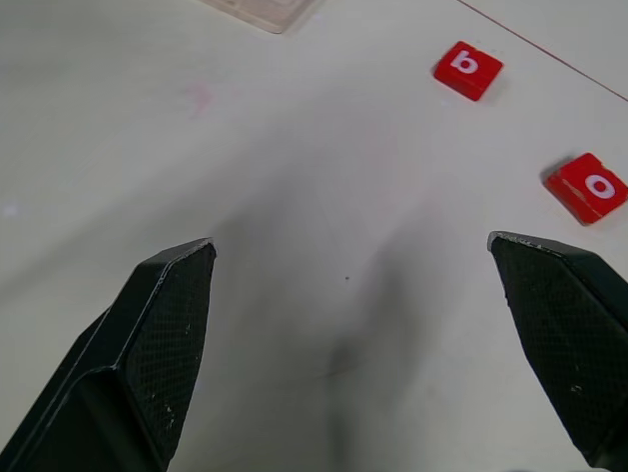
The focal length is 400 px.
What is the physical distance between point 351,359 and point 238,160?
0.104m

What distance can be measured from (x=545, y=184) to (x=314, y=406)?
16.9 centimetres

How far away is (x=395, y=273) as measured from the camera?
0.171m

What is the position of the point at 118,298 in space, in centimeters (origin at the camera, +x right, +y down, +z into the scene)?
(-3.4, 1.1, 6.7)

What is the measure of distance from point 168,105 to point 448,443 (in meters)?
0.194

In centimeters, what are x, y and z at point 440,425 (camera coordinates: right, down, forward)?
(4.6, 6.8, 14.2)

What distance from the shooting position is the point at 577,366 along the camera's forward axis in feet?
0.233

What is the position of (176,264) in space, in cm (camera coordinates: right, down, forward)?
(-2.7, 0.6, 7.6)

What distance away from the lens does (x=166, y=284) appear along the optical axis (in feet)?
0.233

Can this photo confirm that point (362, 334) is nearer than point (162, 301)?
No

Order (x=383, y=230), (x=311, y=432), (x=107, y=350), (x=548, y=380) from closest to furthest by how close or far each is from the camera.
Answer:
(x=107, y=350) < (x=548, y=380) < (x=311, y=432) < (x=383, y=230)

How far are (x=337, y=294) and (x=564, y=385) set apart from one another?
0.308 feet

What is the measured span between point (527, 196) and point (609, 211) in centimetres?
3.8

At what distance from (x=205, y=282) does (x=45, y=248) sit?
0.094m

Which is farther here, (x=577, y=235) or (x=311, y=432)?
(x=577, y=235)

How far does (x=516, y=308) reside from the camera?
0.093 meters

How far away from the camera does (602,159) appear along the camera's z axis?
9.12 inches

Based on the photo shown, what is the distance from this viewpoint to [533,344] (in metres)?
0.086

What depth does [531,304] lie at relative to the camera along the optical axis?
8.6cm

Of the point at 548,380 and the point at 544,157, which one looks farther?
the point at 544,157

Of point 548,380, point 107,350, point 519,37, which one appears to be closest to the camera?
point 107,350

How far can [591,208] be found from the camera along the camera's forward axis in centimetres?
19.6

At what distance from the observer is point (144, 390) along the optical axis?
6.1 centimetres
